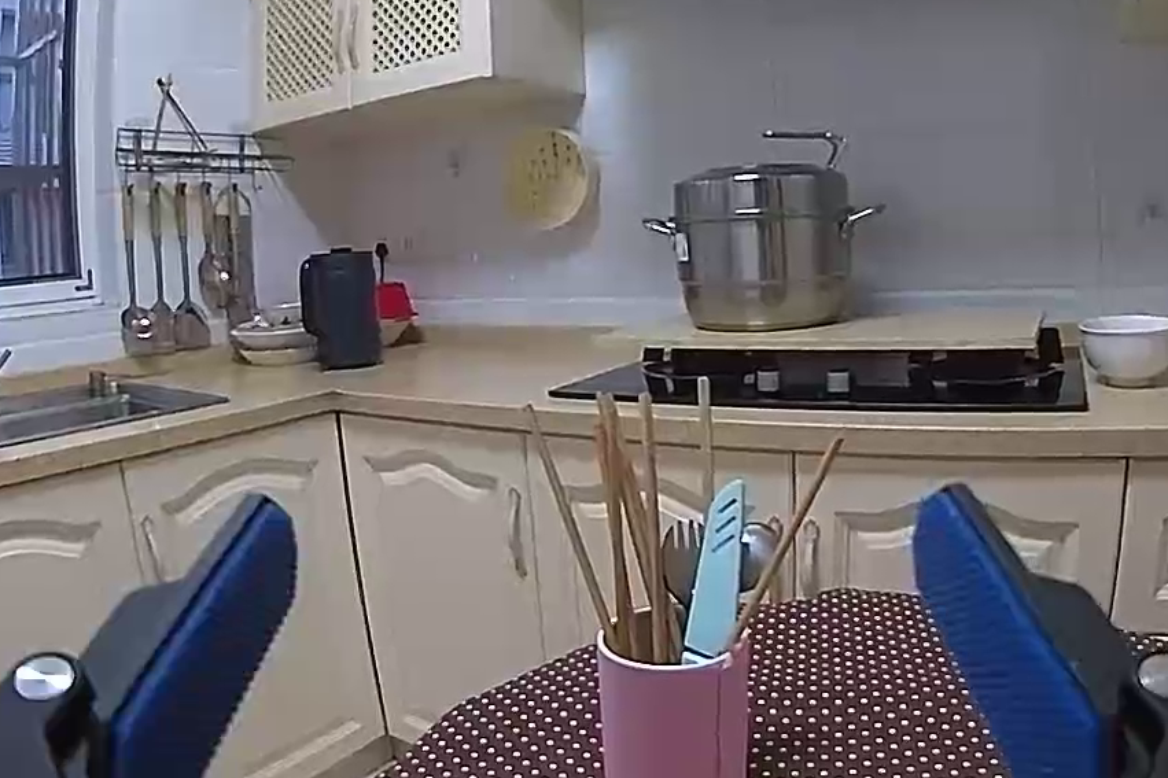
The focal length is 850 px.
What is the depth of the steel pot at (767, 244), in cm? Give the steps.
Physical span ≈ 29.1 cm
Opposite edges: (681, 292), (850, 200)
Span in pixels = √((850 - 681)² + (292 - 200)²) = 192 px
Depth = focal length · physical span / span in pixels = 850 · 29.1 / 192 = 128.8 cm
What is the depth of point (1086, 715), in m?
0.07
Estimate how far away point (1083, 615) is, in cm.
8.4
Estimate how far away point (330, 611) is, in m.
1.35
